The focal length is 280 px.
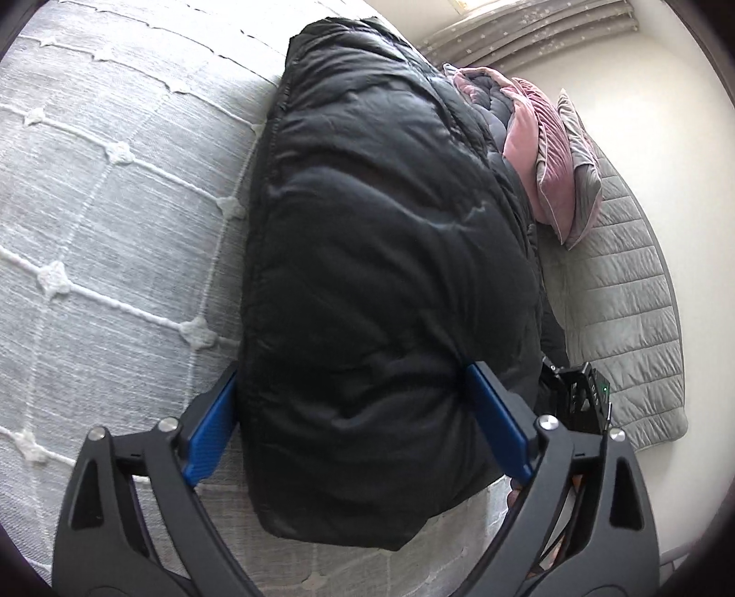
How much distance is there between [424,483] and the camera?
0.086 meters

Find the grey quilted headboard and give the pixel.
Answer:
(619, 298)

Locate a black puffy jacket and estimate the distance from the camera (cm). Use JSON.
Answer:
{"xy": [381, 230], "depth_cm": 8.7}

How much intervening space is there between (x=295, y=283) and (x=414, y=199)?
50mm

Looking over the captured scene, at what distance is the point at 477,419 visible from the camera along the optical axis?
0.093 m

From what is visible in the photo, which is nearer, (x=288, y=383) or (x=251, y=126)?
(x=288, y=383)

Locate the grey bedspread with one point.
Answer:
[91,230]

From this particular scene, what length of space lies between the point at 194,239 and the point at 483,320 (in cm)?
13.4

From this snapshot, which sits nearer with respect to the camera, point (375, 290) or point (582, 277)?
point (375, 290)

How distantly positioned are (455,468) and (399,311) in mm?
71

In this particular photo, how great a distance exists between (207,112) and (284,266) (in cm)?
13.7

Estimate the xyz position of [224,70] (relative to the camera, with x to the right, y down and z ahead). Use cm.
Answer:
(-10.2, -17.0, 14.9)

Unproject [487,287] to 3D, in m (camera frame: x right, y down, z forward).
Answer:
(0.052, -0.002, 0.107)

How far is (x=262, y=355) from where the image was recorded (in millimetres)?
81

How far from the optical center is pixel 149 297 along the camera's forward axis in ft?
0.311

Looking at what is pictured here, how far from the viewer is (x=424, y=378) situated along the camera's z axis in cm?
9.3

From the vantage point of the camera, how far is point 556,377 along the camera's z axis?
0.230 metres

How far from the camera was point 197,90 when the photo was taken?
0.421 ft

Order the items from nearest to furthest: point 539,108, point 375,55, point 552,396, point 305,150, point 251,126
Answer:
1. point 305,150
2. point 375,55
3. point 251,126
4. point 552,396
5. point 539,108

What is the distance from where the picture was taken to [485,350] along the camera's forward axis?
11.1 centimetres
